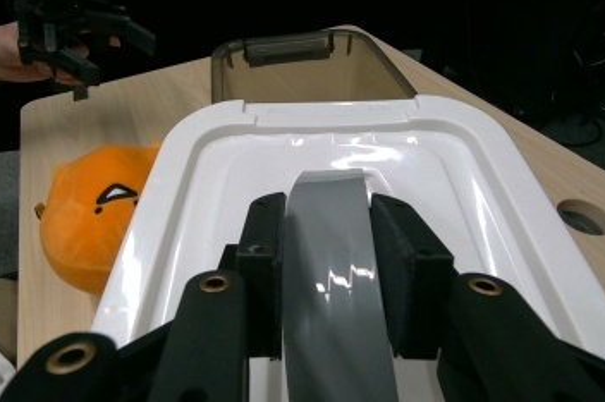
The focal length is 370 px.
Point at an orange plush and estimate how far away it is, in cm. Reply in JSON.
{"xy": [97, 188], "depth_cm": 27.4}
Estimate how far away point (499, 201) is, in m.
0.148
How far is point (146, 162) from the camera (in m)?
0.307
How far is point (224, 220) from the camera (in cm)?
15.0
